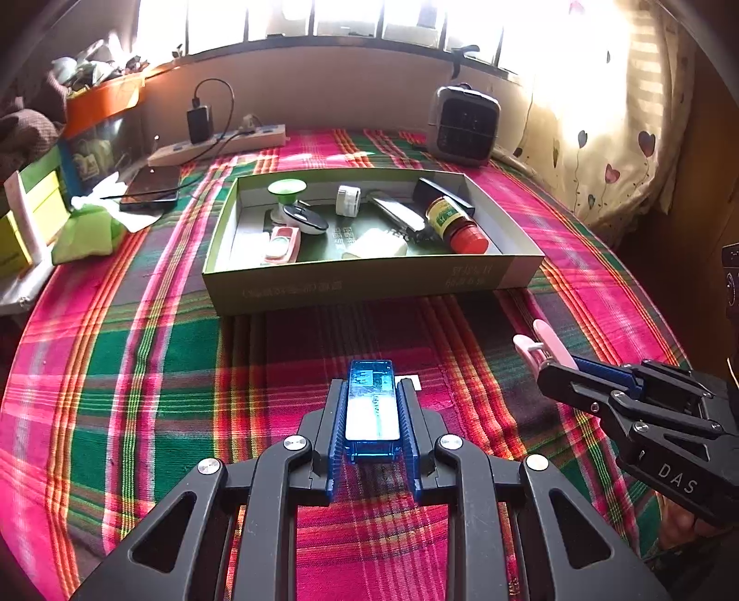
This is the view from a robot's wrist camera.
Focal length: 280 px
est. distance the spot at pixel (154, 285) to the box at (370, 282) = 17.1 cm.
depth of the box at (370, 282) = 17.2 cm.
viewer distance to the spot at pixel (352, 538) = 9.6 cm.
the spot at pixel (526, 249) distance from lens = 21.0 cm.
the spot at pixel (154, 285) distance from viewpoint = 17.9 cm.
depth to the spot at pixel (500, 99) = 48.5 cm.
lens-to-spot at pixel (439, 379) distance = 15.5 cm.
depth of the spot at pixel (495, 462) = 7.1 cm.
